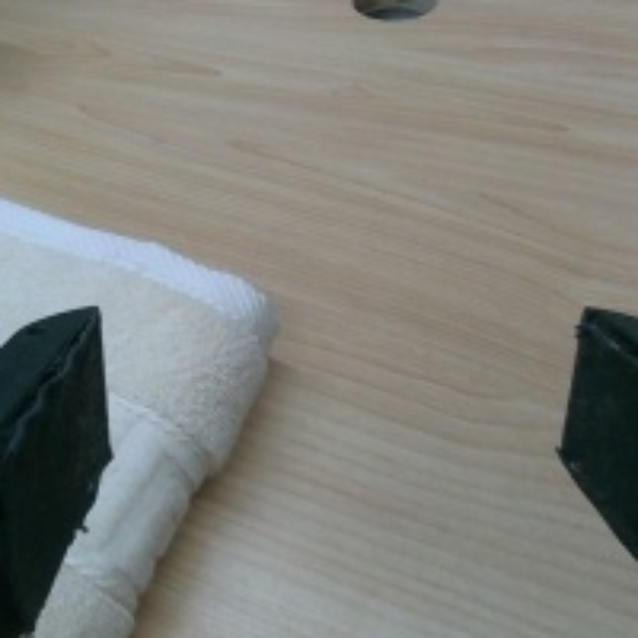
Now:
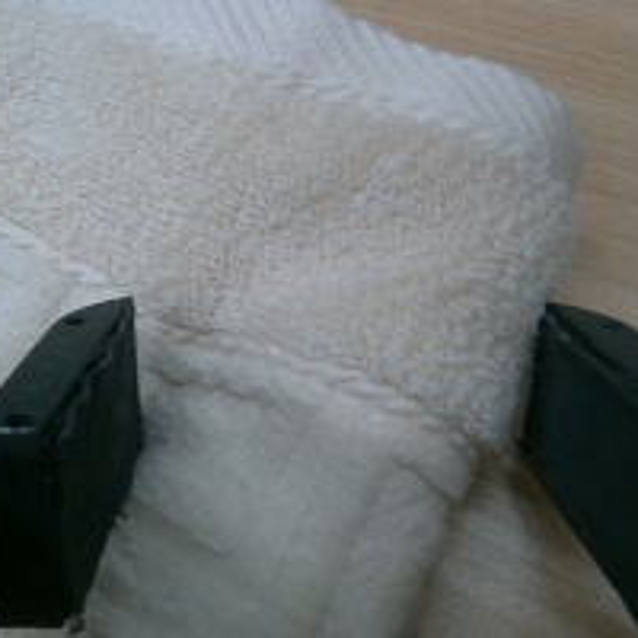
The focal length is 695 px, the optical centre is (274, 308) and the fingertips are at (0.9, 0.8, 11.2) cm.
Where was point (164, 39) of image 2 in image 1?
[78, 253]
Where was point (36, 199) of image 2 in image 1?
out of view
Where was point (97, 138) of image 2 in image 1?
[34, 297]
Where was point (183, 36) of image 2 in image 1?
[88, 252]
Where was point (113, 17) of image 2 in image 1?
[53, 243]
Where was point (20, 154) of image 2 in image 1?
out of view
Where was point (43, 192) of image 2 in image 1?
out of view
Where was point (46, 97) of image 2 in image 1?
[9, 277]
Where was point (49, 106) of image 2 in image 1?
[10, 282]
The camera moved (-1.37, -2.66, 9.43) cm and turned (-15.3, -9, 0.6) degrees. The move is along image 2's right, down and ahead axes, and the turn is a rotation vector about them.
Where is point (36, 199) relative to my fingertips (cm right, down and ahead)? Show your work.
In image 1: out of view, so can't triangulate
Depth ≈ 10.5 cm
Right of the camera = (x - centre x) × depth / focal length = (36 - 274) × 10.5 / 695 = -3.6 cm
Down from the camera = (y - centre y) × depth / focal length = (199 - 308) × 10.5 / 695 = -1.6 cm
Offset = (right, down, depth) - fingertips = (-3.6, -1.6, 10.5) - (0.9, 0.8, 11.2) = (-4.5, -2.4, -0.7) cm
Between the fingers? no
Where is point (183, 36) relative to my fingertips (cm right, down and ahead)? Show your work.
In image 1: (88, 252)
Lens distortion: too large to triangulate
Depth ≈ 10.6 cm
Right of the camera = (x - centre x) × depth / focal length = (183 - 274) × 10.6 / 695 = -1.4 cm
Down from the camera = (y - centre y) × depth / focal length = (36 - 308) × 10.6 / 695 = -4.1 cm
Offset = (right, down, depth) - fingertips = (-1.4, -4.1, 10.6) - (0.9, 0.8, 11.2) = (-2.3, -4.9, -0.6) cm
Between the fingers? no
